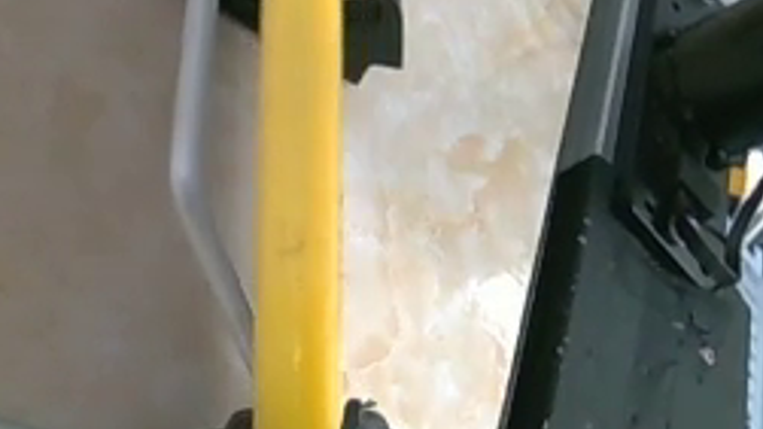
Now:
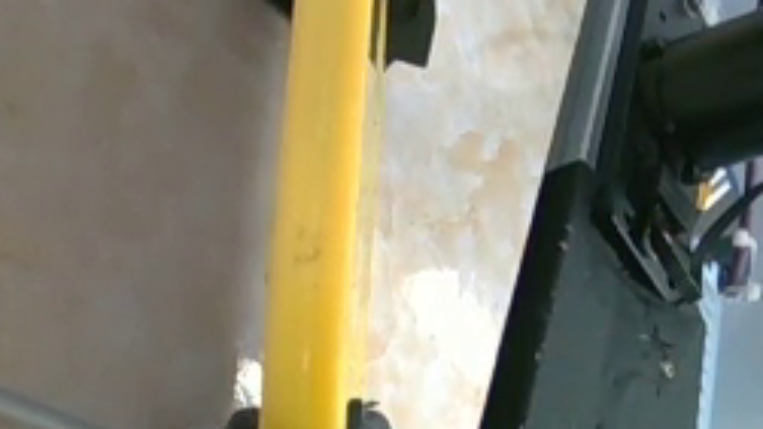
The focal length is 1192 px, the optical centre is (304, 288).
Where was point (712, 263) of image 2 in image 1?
[755, 248]
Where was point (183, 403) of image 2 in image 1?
[171, 412]
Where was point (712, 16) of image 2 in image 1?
[730, 0]
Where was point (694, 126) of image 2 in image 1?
[715, 110]
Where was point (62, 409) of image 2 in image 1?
[42, 423]
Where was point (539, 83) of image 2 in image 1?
[544, 82]
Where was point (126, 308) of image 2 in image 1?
[104, 324]
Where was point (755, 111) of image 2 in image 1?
out of view
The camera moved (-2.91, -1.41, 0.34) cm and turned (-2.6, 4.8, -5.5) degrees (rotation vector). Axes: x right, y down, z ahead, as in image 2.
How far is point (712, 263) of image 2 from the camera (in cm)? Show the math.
Same point in image 1: (755, 248)
Lens distortion: small
Corrected for the turn = (755, 248) rotated by (2.6, -4.8, 5.5) degrees = (649, 233)
Disparity in x = 649 - 712 = -63 px
Pixels from centre = 649 - 304 = 345 px
Depth = (focal length * move right - pixels from centre * move ahead) / disparity = (1192 * (-2.91) - 345 * 0.34) / (-63) = (-3468.72 - 117.3) / (-63) = -3586.02 / (-63) = 56.9 cm
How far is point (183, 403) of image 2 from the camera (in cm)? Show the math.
Same point in image 1: (171, 412)
Lens distortion: small
Corrected for the turn = (171, 412) rotated by (2.6, -4.8, 5.5) degrees = (61, 341)
Disparity in x = 61 - 183 = -122 px
Pixels from centre = 61 - 304 = -243 px
Depth = (focal length * move right - pixels from centre * move ahead) / disparity = (1192 * (-2.91) - (-243) * 0.34) / (-122) = (-3468.72 - (-82.62)) / (-122) = -3386.1 / (-122) = 27.8 cm
